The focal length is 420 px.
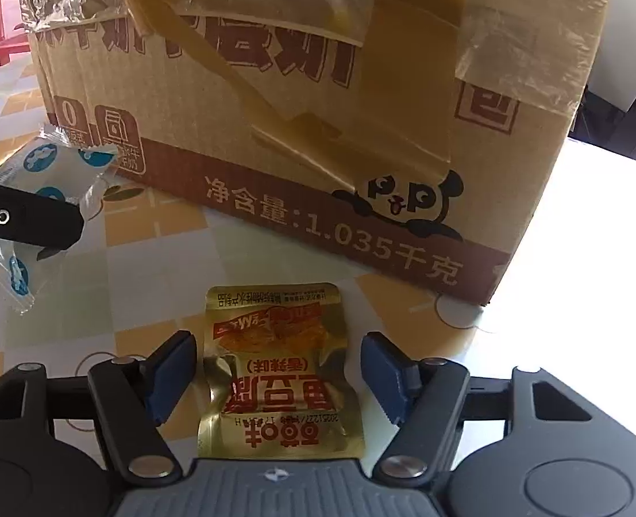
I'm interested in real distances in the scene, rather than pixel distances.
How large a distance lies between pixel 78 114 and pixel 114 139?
3.1 centimetres

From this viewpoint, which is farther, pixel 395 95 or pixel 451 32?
pixel 395 95

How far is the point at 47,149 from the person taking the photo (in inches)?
5.83

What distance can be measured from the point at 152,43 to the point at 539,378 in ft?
0.62

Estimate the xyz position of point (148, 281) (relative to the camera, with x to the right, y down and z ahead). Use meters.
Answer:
(-0.078, 0.011, 0.187)

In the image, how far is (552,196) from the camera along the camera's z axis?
0.26 m

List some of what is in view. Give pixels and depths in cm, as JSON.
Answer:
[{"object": "gold snack pouch", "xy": [281, 377], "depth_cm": 15.5}]

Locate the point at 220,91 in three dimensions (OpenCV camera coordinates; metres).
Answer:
(-0.039, -0.069, 0.166)

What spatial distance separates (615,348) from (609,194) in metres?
0.16

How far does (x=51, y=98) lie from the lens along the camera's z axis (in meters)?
0.22

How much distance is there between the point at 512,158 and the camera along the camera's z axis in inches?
5.32

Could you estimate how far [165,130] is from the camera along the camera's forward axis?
0.19 metres

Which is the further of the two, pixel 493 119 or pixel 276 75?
pixel 276 75

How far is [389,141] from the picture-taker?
150 mm

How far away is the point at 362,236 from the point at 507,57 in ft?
0.33

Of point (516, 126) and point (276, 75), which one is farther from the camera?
point (276, 75)

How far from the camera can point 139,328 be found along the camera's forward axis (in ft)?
0.55

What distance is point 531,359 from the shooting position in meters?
0.17
